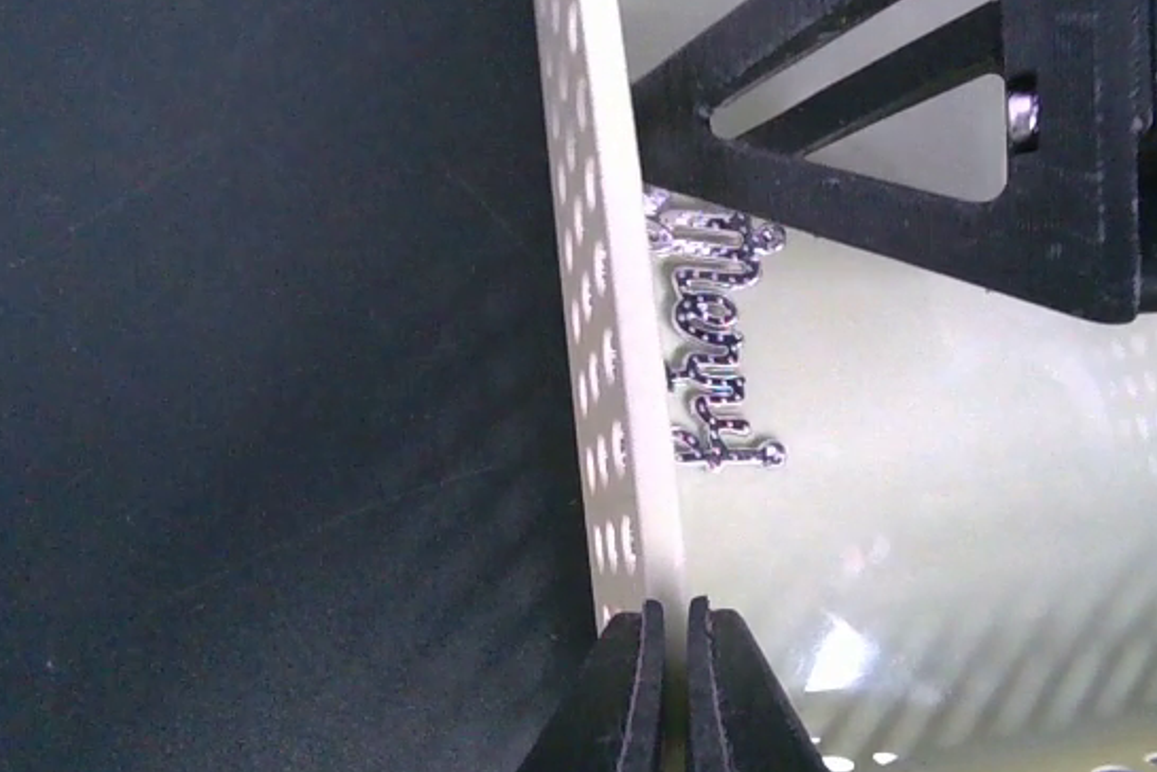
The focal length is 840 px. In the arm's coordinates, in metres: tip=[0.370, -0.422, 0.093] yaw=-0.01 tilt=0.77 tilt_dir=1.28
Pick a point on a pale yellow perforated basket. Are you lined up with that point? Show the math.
Pale yellow perforated basket: pixel (1035, 573)
Going straight down, the gripper lands at: (574, 636)
Gap right in the picture: about 0.110 m
Gap up in the picture: about 0.014 m
Picture right, in the arm's axes = (cos(yaw), sin(yaw)) = (cos(-0.01), sin(-0.01)) = (1.000, -0.010)
Picture up, in the arm's axes = (-sin(yaw), cos(yaw)) = (0.010, 1.000)
Move = gap right * picture right + gap up * picture up = 0.110 * (1.000, -0.010) + 0.014 * (0.010, 1.000) = (0.110, 0.013) m
Target = tip + move = (0.370, -0.422) + (0.110, 0.013) = (0.480, -0.409) m
Length of the move = sqrt(0.110^2 + 0.013^2) = 0.111 m
Lined up (within 0.02 m)? 0.111 >= 0.02, so no
